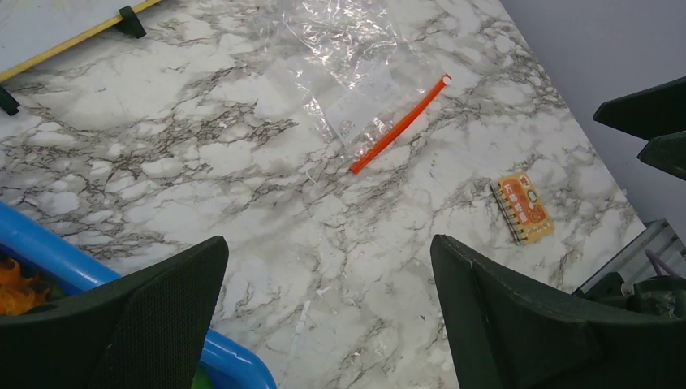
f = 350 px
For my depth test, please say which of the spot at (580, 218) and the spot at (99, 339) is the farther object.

spot at (580, 218)

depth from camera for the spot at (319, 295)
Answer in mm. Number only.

384

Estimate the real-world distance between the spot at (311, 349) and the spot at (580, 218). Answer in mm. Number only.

501

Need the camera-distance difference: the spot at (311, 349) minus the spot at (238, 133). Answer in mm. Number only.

-55

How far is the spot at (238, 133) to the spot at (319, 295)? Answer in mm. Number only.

209

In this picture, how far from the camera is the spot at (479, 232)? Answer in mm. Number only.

495

